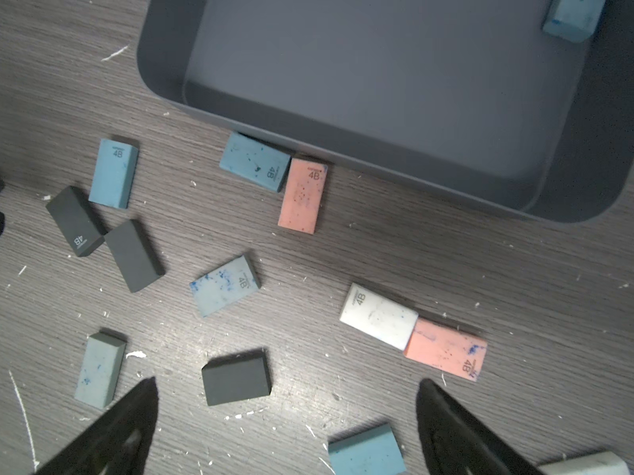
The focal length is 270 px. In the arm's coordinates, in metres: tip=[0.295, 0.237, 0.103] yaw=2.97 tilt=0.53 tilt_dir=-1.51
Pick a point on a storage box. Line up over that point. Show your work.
Storage box: pixel (378, 81)
Where the gripper would land: (313, 323)
Offset right in the picture ≈ 0.043 m
Offset up in the picture ≈ 0.154 m
Picture right, in the arm's axes = (cos(yaw), sin(yaw)) = (cos(2.97), sin(2.97)) = (-0.985, 0.171)
Picture up, in the arm's axes = (-sin(yaw), cos(yaw)) = (-0.171, -0.985)
Move = offset right * picture right + offset up * picture up = 0.043 * (-0.985, 0.171) + 0.154 * (-0.171, -0.985) = (-0.069, -0.144) m
New position = tip + move = (0.295, 0.237) + (-0.069, -0.144) = (0.226, 0.093) m
Length of the move = sqrt((-0.069)^2 + (-0.144)^2) = 0.160 m
Lined up before moving (within 0.02 m)? 0.160 >= 0.02, so no
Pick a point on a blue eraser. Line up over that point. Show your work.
Blue eraser: pixel (365, 451)
Where the gripper would land: (313, 323)
Offset right in the picture ≈ 0.034 m
Offset up in the picture ≈ -0.074 m
Picture right, in the arm's axes = (cos(yaw), sin(yaw)) = (cos(2.97), sin(2.97)) = (-0.985, 0.171)
Picture up, in the arm's axes = (-sin(yaw), cos(yaw)) = (-0.171, -0.985)
Move = offset right * picture right + offset up * picture up = 0.034 * (-0.985, 0.171) + (-0.074) * (-0.171, -0.985) = (-0.021, 0.079) m
New position = tip + move = (0.295, 0.237) + (-0.021, 0.079) = (0.274, 0.316) m
Length of the move = sqrt((-0.021)^2 + 0.079^2) = 0.082 m
Lined up before moving (within 0.02 m)? 0.082 >= 0.02, so no
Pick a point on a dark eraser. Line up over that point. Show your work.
Dark eraser: pixel (235, 381)
Where the gripper would land: (313, 323)
Offset right in the picture ≈ -0.053 m
Offset up in the picture ≈ -0.036 m
Picture right, in the arm's axes = (cos(yaw), sin(yaw)) = (cos(2.97), sin(2.97)) = (-0.985, 0.171)
Picture up, in the arm's axes = (-sin(yaw), cos(yaw)) = (-0.171, -0.985)
Move = offset right * picture right + offset up * picture up = -0.053 * (-0.985, 0.171) + (-0.036) * (-0.171, -0.985) = (0.058, 0.026) m
New position = tip + move = (0.295, 0.237) + (0.058, 0.026) = (0.353, 0.263) m
Length of the move = sqrt(0.058^2 + 0.026^2) = 0.064 m
Lined up before moving (within 0.02 m)? 0.064 >= 0.02, so no
